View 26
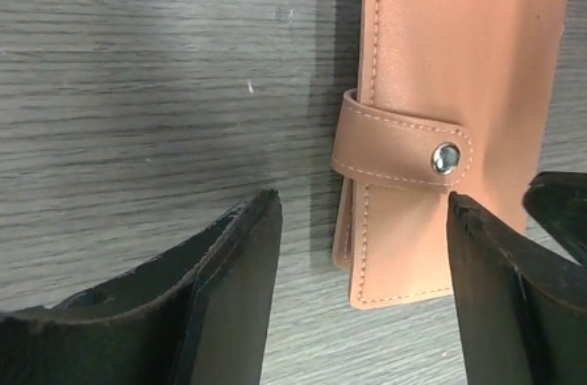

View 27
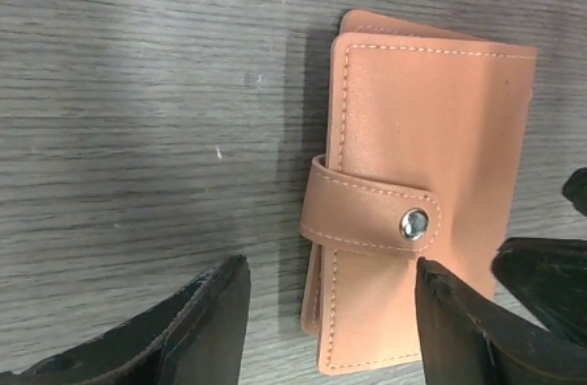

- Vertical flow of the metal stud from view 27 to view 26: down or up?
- Up
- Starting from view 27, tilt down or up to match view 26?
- Down
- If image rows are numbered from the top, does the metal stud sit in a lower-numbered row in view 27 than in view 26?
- No
